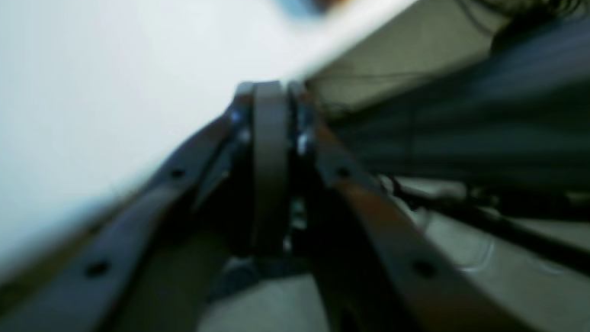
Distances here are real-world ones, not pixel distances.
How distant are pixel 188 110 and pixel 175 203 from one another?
100 millimetres

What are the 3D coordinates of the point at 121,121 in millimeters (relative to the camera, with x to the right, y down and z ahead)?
(-70, -18, 163)

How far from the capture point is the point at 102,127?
161 mm

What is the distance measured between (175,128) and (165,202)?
98 millimetres

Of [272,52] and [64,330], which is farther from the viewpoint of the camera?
[272,52]

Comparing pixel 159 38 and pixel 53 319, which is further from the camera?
pixel 159 38

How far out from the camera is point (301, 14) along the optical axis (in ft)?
0.59

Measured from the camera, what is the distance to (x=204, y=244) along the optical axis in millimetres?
88

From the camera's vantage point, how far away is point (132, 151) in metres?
0.16

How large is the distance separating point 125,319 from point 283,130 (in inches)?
2.20

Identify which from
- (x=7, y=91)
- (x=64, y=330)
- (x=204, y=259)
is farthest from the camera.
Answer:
(x=7, y=91)

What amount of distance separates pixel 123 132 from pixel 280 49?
74mm

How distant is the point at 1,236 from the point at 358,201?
149mm

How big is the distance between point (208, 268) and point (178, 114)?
9.1 cm

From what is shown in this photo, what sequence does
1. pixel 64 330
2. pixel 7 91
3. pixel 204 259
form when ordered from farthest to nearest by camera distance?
pixel 7 91
pixel 204 259
pixel 64 330

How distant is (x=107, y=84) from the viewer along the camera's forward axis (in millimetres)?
162

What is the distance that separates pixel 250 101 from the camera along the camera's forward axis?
10.7 cm

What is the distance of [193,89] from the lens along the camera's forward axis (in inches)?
6.69

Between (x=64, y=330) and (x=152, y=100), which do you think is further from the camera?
(x=152, y=100)

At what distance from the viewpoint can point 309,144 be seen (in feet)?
0.31

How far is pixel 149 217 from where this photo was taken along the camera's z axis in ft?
0.24

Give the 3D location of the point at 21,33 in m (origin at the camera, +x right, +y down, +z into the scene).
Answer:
(-0.110, -0.053, 0.155)

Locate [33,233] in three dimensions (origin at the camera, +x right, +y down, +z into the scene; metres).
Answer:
(-0.103, 0.027, 0.158)
